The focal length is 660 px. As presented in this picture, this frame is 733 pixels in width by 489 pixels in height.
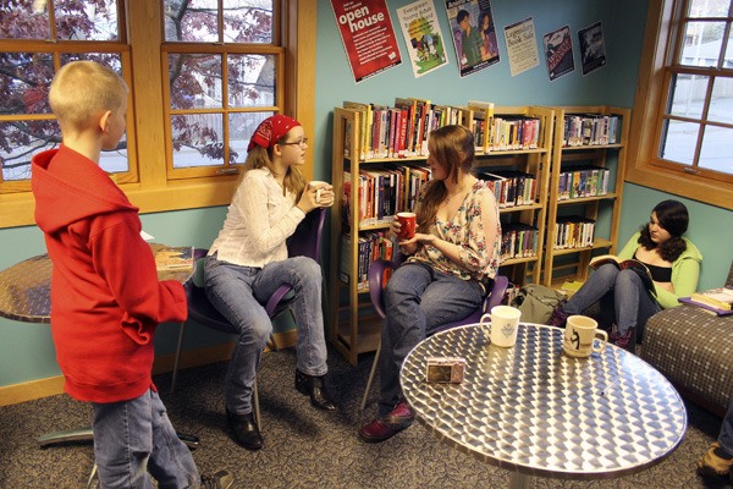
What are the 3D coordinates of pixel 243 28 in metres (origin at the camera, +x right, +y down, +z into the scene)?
(-0.58, -1.01, 3.11)

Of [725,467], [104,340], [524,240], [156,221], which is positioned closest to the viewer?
[104,340]

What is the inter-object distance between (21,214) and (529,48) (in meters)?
2.77

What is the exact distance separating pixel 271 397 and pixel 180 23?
1730 mm

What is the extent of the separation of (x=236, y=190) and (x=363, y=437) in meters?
1.17

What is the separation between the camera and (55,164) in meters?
1.58

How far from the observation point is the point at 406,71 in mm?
3461

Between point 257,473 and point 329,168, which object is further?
point 329,168

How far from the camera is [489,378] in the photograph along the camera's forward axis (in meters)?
1.85

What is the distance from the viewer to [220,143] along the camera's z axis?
3.20 metres

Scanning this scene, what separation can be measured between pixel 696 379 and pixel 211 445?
2.07 m

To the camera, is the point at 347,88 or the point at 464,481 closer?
the point at 464,481

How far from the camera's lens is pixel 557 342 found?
2.09 metres

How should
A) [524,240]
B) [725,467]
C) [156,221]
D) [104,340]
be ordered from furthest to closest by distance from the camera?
[524,240]
[156,221]
[725,467]
[104,340]

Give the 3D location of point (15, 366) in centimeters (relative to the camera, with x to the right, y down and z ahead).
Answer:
(-153, 53, 289)

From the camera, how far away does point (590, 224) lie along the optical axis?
13.6 feet

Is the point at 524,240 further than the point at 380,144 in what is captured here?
Yes

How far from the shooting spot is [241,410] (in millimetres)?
2654

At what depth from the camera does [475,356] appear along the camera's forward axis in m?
1.98

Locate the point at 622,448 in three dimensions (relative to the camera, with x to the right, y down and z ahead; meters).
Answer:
(0.60, 0.47, 1.54)

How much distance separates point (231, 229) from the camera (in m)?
2.88

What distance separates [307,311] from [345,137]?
93 centimetres

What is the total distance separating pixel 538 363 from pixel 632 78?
2.73m
